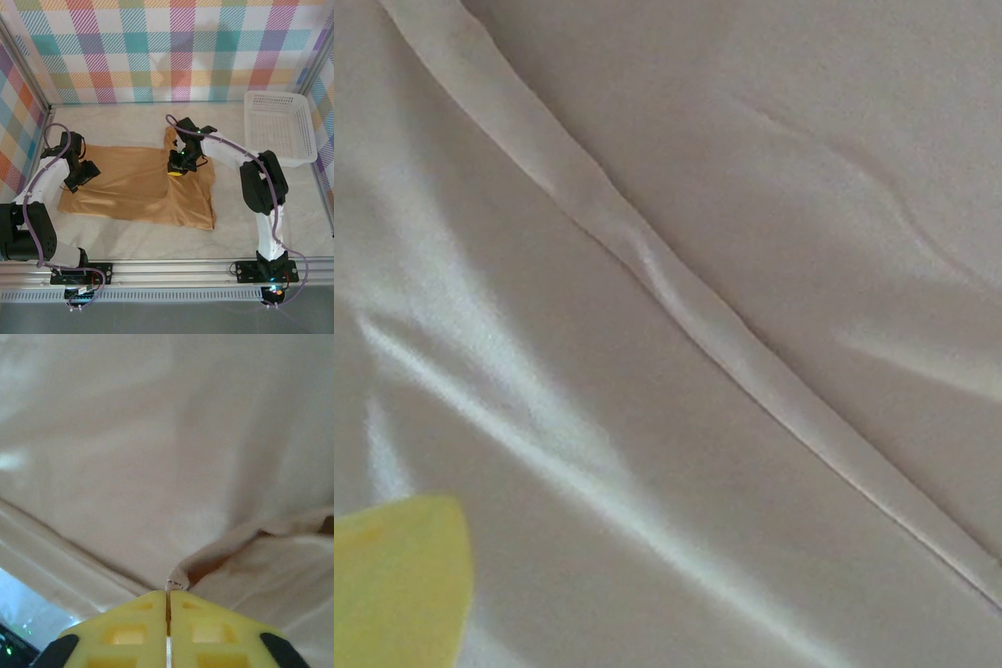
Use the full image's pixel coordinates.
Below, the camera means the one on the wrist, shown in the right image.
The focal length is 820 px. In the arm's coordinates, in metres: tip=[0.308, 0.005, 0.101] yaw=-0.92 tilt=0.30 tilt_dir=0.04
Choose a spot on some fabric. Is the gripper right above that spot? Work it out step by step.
Fabric: pixel (910, 104)
Where the gripper would land: (667, 317)
Offset right in the picture ≈ 0.051 m
Offset up in the picture ≈ 0.044 m
Picture right, in the arm's axes = (cos(yaw), sin(yaw)) = (cos(-0.92), sin(-0.92)) = (0.606, -0.796)
Picture up, in the arm's axes = (-sin(yaw), cos(yaw)) = (0.796, 0.606)
Move = offset right * picture right + offset up * picture up = 0.051 * (0.606, -0.796) + 0.044 * (0.796, 0.606) = (0.066, -0.014) m
Target = tip + move = (0.308, 0.005) + (0.066, -0.014) = (0.374, -0.009) m
Distance to move = sqrt(0.066^2 + (-0.014)^2) = 0.067 m
Lined up (within 0.02 m)? 0.067 >= 0.02, so no
